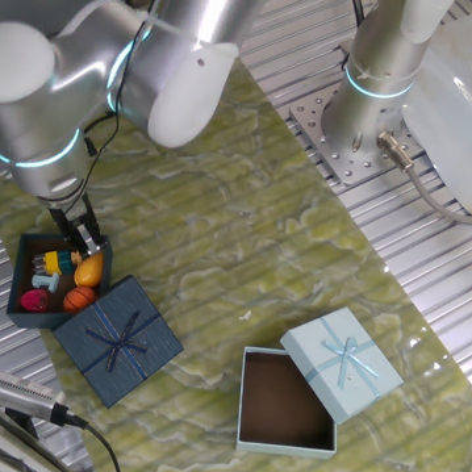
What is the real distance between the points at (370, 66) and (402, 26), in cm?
10.7
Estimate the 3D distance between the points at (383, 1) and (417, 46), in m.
0.101
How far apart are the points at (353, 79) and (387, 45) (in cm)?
11.5
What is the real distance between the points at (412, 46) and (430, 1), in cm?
10.1
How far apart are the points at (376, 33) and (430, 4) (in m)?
0.109
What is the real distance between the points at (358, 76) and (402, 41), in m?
0.120
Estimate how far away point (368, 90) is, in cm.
107.4
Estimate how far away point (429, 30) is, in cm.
96.0
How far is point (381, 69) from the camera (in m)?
1.022
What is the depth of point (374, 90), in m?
1.069
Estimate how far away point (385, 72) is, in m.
1.028
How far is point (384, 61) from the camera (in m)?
1.006
